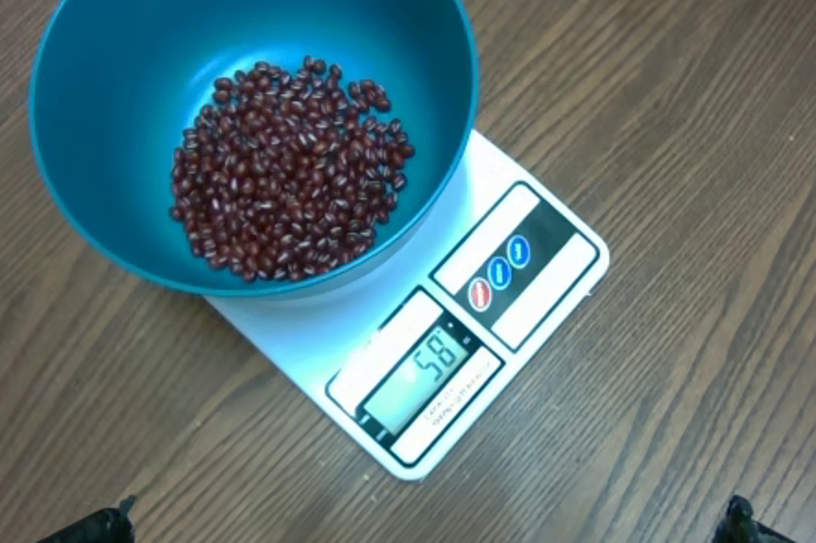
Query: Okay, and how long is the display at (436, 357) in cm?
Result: 5.3 centimetres
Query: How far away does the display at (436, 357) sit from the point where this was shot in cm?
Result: 28.4 centimetres
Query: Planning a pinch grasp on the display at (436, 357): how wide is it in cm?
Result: 2.1 centimetres
